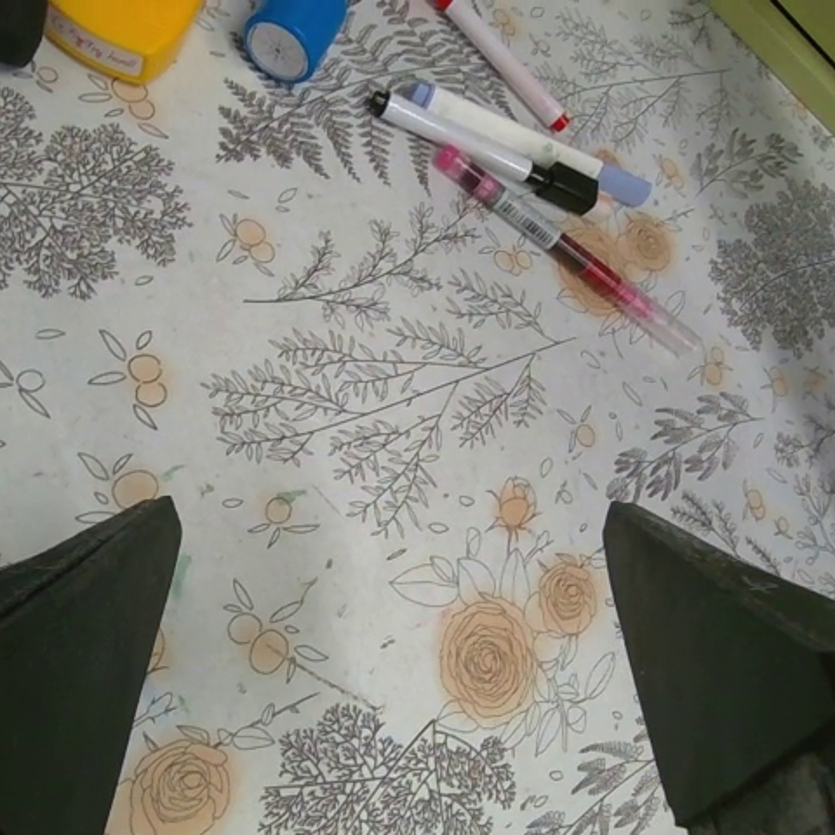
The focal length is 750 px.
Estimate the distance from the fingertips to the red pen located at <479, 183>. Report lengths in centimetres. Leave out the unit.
19.1
